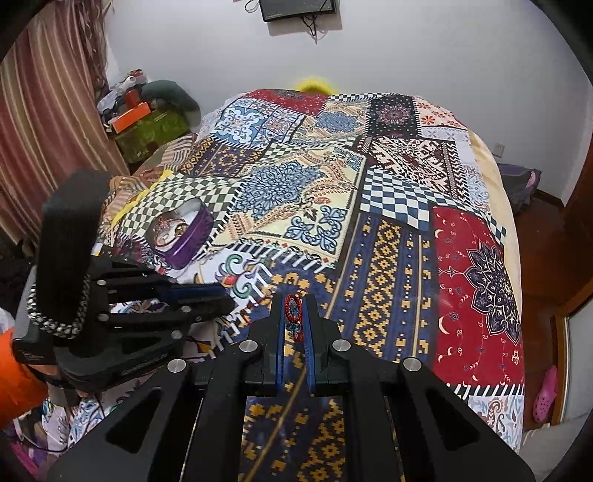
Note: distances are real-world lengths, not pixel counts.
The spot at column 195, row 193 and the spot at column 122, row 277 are two hundred forty-four millimetres apart.
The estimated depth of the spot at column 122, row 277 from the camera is one hundred fifty-one millimetres.
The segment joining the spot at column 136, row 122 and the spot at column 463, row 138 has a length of one thousand seven hundred thirteen millimetres.
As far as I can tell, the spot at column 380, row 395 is fifty-three millimetres from the camera.
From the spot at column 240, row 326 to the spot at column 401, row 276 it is one hundred forty-three millimetres.
